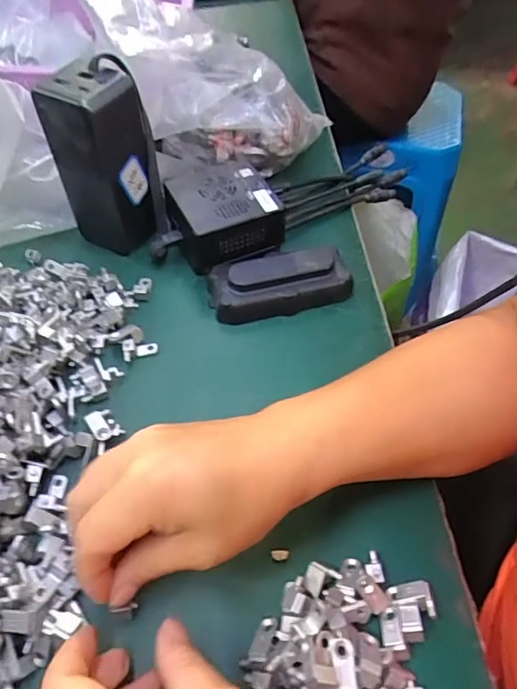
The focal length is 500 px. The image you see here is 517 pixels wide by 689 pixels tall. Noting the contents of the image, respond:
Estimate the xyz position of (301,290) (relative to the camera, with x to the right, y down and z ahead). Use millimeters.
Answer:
(33, -41, 379)

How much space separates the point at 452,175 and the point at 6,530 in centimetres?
93.0

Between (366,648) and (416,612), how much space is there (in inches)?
1.36

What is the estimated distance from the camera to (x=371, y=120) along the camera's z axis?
829 mm

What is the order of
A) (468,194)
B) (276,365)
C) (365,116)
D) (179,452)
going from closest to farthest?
(179,452) → (276,365) → (365,116) → (468,194)

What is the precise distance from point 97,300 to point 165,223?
97mm

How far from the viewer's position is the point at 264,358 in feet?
1.216

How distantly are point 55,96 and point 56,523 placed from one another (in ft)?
0.883

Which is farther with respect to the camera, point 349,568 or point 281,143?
point 281,143

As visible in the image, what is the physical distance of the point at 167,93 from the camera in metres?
0.405

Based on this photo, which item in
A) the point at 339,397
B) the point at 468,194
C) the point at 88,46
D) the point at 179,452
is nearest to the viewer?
the point at 179,452

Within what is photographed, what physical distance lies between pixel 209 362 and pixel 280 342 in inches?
2.18

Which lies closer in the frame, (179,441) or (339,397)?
(179,441)

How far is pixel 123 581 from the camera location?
0.777 feet

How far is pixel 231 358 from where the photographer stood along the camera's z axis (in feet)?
1.212

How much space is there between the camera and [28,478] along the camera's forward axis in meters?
0.292

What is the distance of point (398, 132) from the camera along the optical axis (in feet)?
2.910

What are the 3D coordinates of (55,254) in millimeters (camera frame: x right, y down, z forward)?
(-173, -76, 427)

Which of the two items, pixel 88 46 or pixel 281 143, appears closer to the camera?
pixel 281 143

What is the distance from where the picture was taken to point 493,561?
0.417 metres

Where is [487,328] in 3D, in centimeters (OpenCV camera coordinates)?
(13.7, -1.0, 30.1)

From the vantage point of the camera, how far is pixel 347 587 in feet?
0.858

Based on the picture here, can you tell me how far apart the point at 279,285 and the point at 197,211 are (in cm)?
8.8
